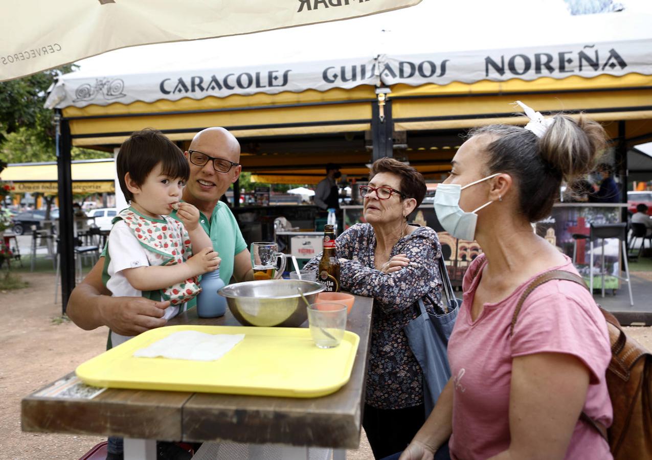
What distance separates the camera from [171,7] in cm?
195

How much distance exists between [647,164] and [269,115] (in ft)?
51.2

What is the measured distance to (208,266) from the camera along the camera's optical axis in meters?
1.73

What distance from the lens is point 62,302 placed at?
287 inches

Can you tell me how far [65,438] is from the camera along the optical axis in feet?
11.4

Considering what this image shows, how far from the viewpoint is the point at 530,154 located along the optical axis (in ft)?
4.92

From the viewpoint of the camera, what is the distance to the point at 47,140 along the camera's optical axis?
12.2m

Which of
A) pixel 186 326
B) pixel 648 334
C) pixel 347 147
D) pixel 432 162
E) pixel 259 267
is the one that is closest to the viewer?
pixel 186 326

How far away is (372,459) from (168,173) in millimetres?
2457

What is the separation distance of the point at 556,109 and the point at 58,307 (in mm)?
8071

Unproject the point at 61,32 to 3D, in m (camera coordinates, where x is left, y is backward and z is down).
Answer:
(1.16, -1.98, -0.87)

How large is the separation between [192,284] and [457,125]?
4.38 metres

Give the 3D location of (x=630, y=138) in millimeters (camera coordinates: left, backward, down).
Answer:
(-5640, -8344, -1692)

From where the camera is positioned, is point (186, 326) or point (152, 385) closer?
point (152, 385)

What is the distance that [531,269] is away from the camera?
1.44m

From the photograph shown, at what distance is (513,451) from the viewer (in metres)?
1.26

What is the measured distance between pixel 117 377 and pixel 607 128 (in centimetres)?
882

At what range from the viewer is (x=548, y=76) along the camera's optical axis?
4902mm

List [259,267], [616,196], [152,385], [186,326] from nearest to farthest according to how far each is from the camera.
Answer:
[152,385], [186,326], [259,267], [616,196]

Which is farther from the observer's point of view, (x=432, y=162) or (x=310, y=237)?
(x=432, y=162)

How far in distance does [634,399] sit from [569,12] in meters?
6.00

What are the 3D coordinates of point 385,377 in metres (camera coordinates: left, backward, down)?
(-0.30, -2.26, 0.74)

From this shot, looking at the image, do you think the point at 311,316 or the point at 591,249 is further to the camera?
the point at 591,249
